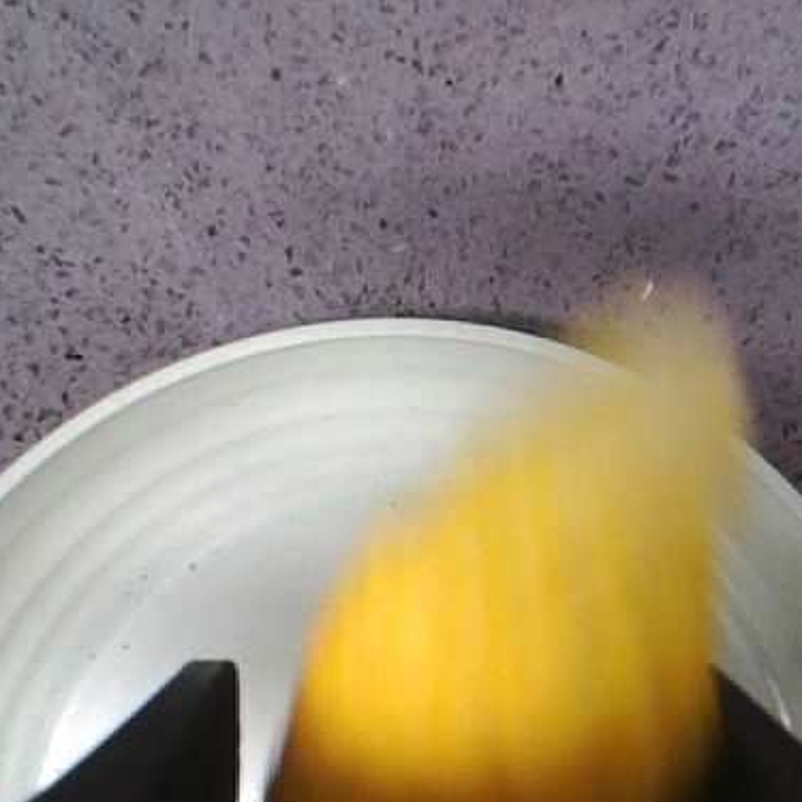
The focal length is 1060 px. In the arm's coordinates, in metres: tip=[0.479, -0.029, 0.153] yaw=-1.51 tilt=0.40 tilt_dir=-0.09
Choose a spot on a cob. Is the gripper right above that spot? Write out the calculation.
Cob: pixel (510, 696)
Going straight down, the gripper lands at: (456, 742)
Gap right in the picture ~ 0.003 m
Gap up in the picture ~ 0.008 m
Picture right, in the arm's axes = (cos(yaw), sin(yaw)) = (cos(-1.51), sin(-1.51)) = (0.061, -0.998)
Picture up, in the arm's axes = (-sin(yaw), cos(yaw)) = (0.998, 0.061)
Move = gap right * picture right + gap up * picture up = 0.003 * (0.061, -0.998) + 0.008 * (0.998, 0.061) = (0.008, -0.003) m
Target = tip + move = (0.479, -0.029) + (0.008, -0.003) = (0.487, -0.032) m
Length of the move = sqrt(0.008**2 + (-0.003)**2) = 0.009 m
Lined up (within 0.02 m)? 0.009 < 0.02, so yes
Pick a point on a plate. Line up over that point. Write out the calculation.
Plate: pixel (182, 525)
Going straight down, the gripper lands at: (456, 742)
Gap right in the picture ~ -0.045 m
Gap up in the picture ~ 0.022 m
Picture right, in the arm's axes = (cos(yaw), sin(yaw)) = (cos(-1.51), sin(-1.51)) = (0.061, -0.998)
Picture up, in the arm's axes = (-sin(yaw), cos(yaw)) = (0.998, 0.061)
Move = gap right * picture right + gap up * picture up = -0.045 * (0.061, -0.998) + 0.022 * (0.998, 0.061) = (0.019, 0.046) m
Target = tip + move = (0.479, -0.029) + (0.019, 0.046) = (0.498, 0.017) m
Length of the move = sqrt(0.019**2 + 0.046**2) = 0.050 m
Already lined up (within 0.02 m)? 0.050 >= 0.02, so no
